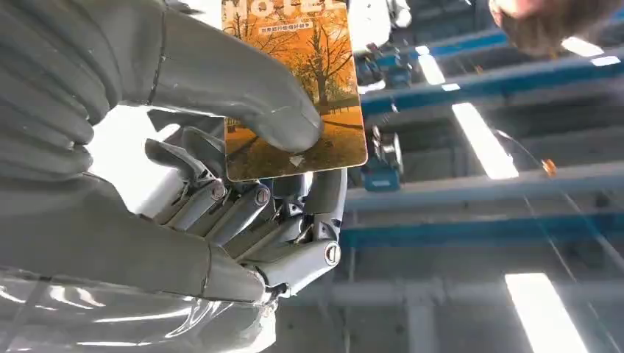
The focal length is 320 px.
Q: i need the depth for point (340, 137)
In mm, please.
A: 121 millimetres.
